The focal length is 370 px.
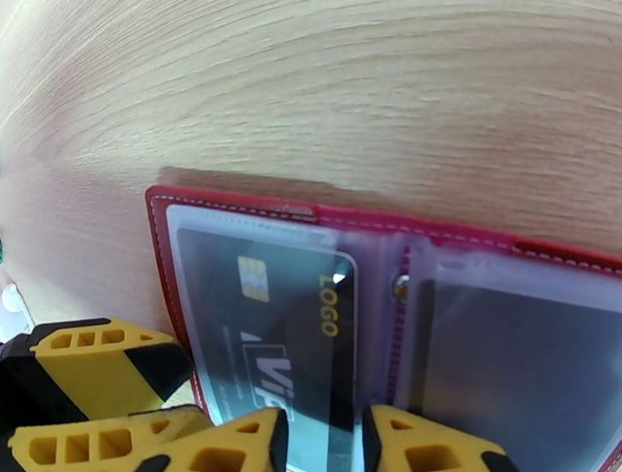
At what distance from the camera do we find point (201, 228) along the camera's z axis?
97 mm

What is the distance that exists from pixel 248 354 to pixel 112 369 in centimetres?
5.6

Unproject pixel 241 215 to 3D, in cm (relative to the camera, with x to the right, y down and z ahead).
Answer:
(-1.7, -0.5, 9.0)

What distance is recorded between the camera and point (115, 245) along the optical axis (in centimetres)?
13.4

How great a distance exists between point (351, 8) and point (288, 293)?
67 mm

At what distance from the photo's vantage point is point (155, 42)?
0.093m

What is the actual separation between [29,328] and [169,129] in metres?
0.347

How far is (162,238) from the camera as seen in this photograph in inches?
4.37

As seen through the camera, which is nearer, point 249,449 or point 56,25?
point 249,449

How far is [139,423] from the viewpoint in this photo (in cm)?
7.9

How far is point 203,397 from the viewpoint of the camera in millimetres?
132

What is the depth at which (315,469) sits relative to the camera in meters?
0.109

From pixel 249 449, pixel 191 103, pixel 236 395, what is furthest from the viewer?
pixel 236 395

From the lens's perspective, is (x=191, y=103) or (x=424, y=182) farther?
(x=191, y=103)

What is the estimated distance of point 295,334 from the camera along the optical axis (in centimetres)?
9.1

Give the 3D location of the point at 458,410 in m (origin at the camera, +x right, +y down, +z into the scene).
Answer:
(0.037, 0.044, 0.079)

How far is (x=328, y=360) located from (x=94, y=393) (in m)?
0.094

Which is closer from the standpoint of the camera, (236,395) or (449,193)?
(449,193)

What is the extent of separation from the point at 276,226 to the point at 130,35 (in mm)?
86

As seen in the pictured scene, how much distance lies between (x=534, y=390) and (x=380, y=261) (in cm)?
4.9

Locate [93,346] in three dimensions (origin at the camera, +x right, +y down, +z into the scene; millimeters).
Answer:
(-79, 40, 109)

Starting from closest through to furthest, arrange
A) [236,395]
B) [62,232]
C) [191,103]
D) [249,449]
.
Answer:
[249,449]
[191,103]
[236,395]
[62,232]

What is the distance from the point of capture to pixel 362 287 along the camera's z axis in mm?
79
